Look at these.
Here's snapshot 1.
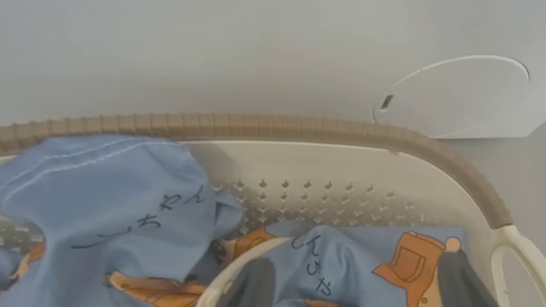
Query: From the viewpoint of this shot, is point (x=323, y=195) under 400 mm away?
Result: Yes.
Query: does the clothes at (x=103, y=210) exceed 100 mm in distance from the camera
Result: Yes.
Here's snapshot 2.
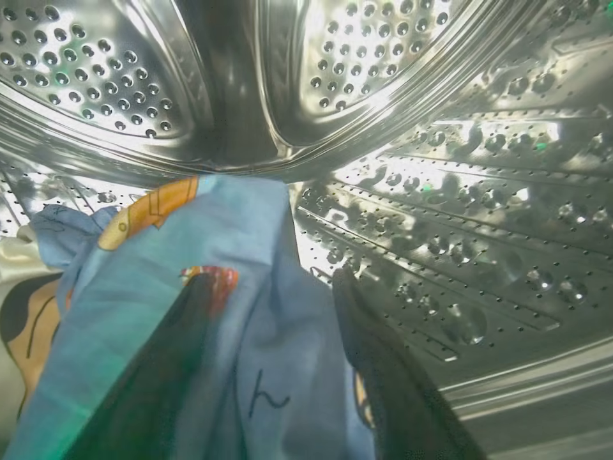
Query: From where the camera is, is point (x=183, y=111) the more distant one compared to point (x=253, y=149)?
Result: No.
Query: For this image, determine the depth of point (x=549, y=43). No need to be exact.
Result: About 231 mm.
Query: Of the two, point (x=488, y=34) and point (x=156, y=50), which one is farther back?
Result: Point (x=488, y=34).
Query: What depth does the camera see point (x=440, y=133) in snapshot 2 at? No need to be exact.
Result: About 282 mm.
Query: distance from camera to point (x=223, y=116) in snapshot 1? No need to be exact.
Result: About 198 mm.
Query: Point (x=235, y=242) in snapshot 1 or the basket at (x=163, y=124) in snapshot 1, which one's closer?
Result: The basket at (x=163, y=124) in snapshot 1.
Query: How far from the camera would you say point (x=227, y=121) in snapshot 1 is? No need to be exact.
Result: About 197 mm.
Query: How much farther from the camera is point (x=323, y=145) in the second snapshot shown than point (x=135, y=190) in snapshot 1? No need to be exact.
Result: 120 mm.
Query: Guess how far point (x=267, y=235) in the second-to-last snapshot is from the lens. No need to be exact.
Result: About 245 mm.
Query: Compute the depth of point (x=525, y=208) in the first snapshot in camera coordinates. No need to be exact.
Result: About 362 mm.
